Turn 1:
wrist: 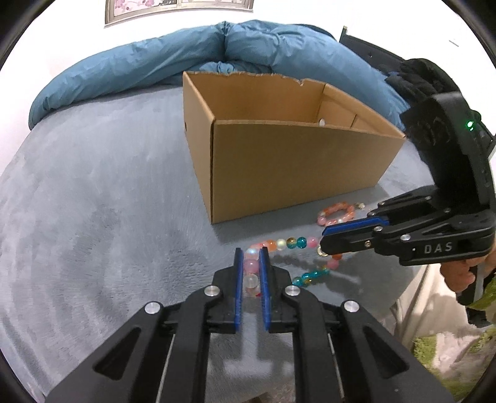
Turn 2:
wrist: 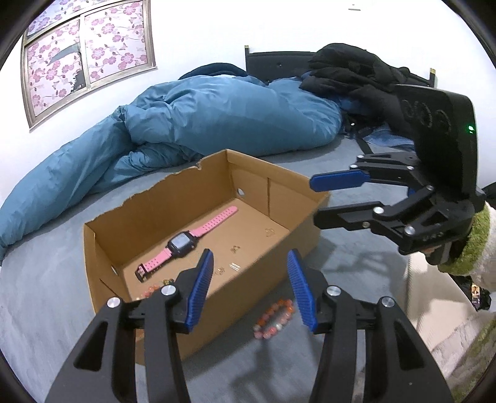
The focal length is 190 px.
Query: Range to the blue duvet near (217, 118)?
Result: 43.7 cm
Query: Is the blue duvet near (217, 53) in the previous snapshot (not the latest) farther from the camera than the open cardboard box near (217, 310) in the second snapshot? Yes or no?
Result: Yes
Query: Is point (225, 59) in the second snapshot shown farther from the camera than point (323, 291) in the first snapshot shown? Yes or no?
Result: Yes
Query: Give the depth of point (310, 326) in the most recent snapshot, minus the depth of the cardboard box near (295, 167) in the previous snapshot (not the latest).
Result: -11.4 cm
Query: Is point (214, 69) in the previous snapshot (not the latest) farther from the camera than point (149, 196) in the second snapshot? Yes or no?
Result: Yes
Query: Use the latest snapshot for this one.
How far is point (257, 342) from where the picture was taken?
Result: 19.3 cm
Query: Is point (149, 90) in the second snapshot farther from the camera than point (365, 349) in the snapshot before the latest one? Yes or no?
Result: Yes
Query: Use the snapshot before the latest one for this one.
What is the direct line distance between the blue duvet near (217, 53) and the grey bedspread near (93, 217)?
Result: 65.9 cm
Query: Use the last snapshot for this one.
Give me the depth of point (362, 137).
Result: 64.1 cm
